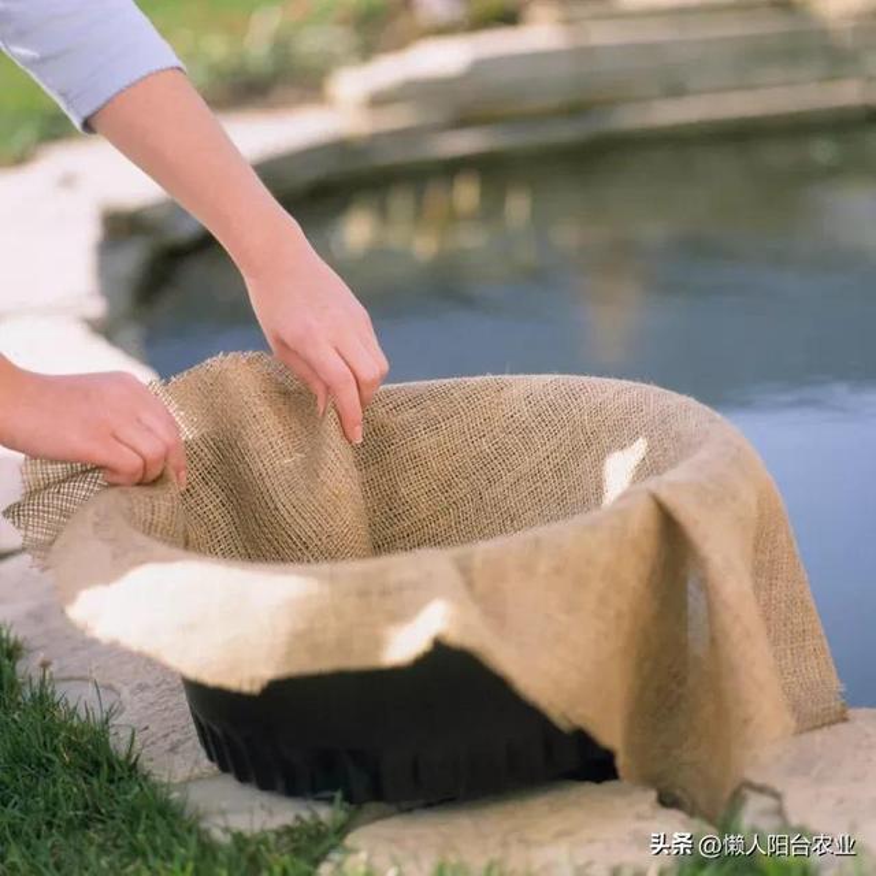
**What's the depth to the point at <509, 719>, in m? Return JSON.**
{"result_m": 1.93}

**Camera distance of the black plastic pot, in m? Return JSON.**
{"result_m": 1.92}

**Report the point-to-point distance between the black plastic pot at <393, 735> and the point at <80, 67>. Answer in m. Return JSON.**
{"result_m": 0.62}

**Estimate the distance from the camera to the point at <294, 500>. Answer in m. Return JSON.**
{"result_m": 2.20}

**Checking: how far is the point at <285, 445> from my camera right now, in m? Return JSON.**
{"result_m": 2.20}

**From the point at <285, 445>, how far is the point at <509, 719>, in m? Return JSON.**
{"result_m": 0.39}

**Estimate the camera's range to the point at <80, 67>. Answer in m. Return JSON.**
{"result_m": 2.12}

